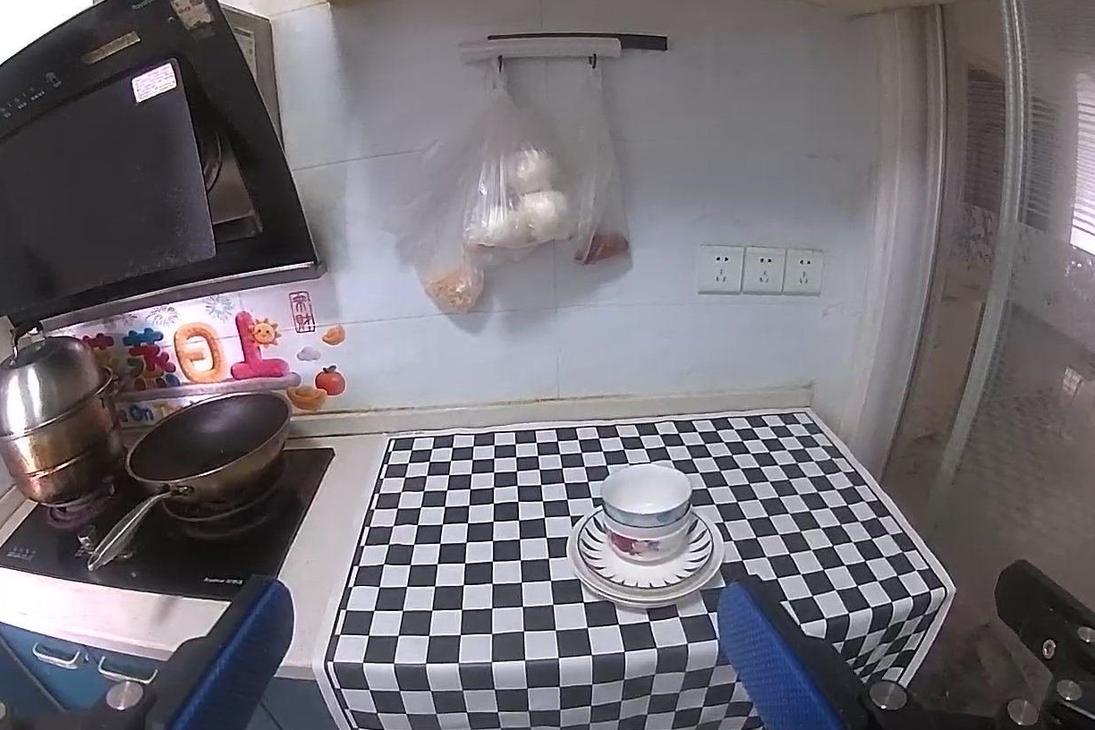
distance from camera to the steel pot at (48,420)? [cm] The depth is 72.4 centimetres.
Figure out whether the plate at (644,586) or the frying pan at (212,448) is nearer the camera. The plate, I think.
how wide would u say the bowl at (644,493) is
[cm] Just about 11.4 centimetres.
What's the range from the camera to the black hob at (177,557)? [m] Approximately 0.763 metres.
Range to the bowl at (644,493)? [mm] About 663 millimetres.
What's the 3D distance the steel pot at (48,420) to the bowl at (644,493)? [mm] My estimate is 974 millimetres.
